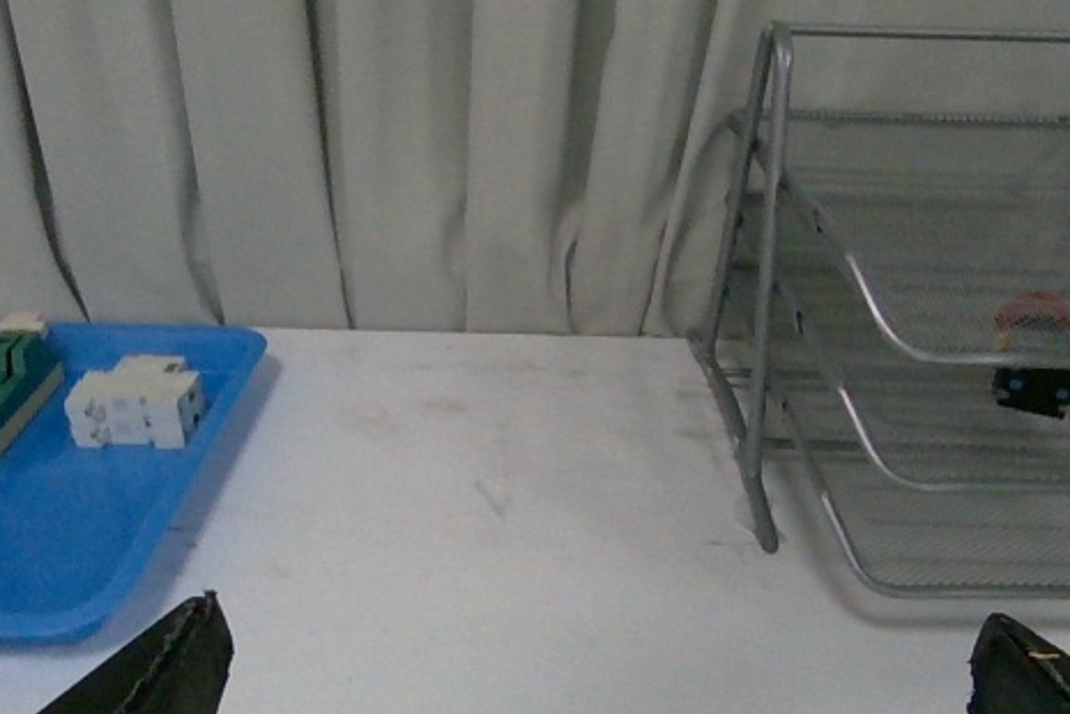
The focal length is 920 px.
1. Is a gripper opening of 3.8 centimetres wide enough to fit around the white block @ (134, 404)?
Options: No | Yes
No
2. Left or right: in which direction does the white block @ (134, 404) need to move to be horizontally centred, with the camera kept still?
Options: left | right
right
